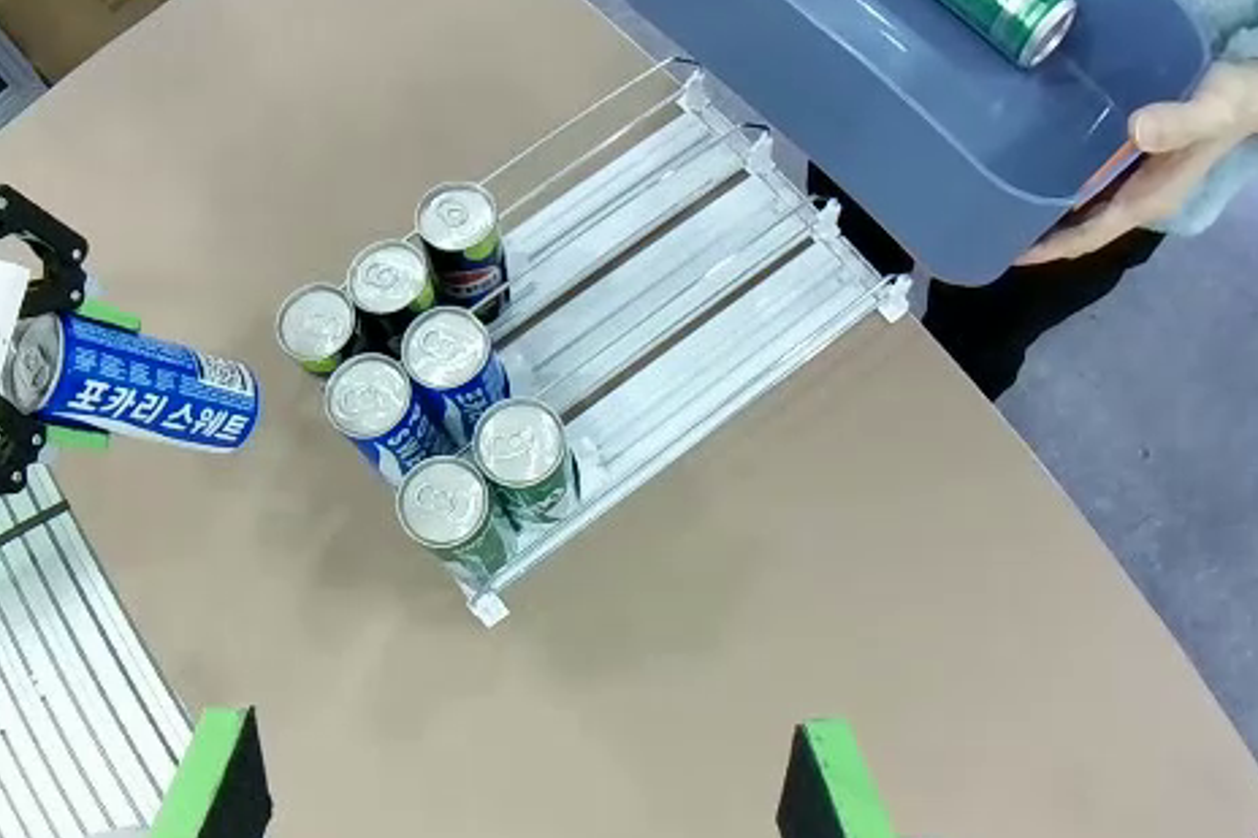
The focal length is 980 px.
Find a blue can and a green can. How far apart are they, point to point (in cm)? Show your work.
Blue can: pixel (79, 372), depth ≈ 41.0 cm
Green can: pixel (1026, 14), depth ≈ 45.1 cm
Difference in the image plane ≈ 52.5 cm
Depth difference = 45.1 - 41.0 = 4.1 cm
Distance = √(difference in the image plane² + depth difference²) = √(52.5² + 4.1²) = 52.7 cm
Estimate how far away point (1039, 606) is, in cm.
60.6
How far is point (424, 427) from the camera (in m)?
0.591
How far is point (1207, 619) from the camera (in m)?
1.391
